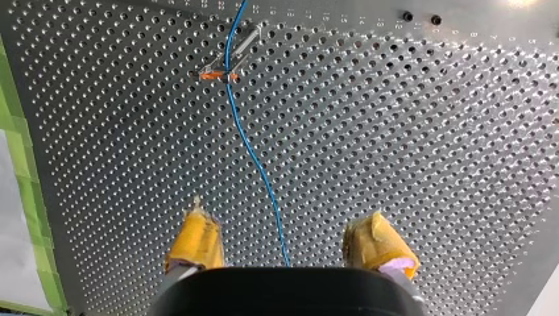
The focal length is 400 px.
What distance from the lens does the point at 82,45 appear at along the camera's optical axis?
1.661ft

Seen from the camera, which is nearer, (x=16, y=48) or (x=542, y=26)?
(x=542, y=26)

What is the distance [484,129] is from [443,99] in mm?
65

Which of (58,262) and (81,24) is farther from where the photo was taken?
(58,262)

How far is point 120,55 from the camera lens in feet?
1.659

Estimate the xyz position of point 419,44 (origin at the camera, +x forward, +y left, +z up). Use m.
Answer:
(0.442, -0.154, 0.139)

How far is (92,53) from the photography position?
1.674 feet

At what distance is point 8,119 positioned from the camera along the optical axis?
58.3 cm

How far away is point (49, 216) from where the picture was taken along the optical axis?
676 millimetres

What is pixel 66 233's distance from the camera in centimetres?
69.1

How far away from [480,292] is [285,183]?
35.1 centimetres

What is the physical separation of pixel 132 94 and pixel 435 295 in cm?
54.6

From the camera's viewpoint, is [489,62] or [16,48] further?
[16,48]

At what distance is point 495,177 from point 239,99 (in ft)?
1.126

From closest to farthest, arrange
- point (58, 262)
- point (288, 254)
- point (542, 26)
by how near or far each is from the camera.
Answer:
point (542, 26) < point (288, 254) < point (58, 262)

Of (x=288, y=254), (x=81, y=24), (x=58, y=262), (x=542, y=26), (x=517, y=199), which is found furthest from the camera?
(x=58, y=262)

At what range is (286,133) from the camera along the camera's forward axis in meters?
0.525

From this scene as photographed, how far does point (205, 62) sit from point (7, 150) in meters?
0.367

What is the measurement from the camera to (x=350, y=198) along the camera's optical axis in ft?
1.847

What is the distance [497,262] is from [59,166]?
2.205 ft

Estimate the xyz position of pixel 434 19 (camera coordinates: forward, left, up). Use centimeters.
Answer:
(42.7, -16.4, 16.1)

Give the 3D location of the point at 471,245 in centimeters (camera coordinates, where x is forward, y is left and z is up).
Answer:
(57.3, -27.3, -11.0)

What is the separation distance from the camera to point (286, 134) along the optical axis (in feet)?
1.726
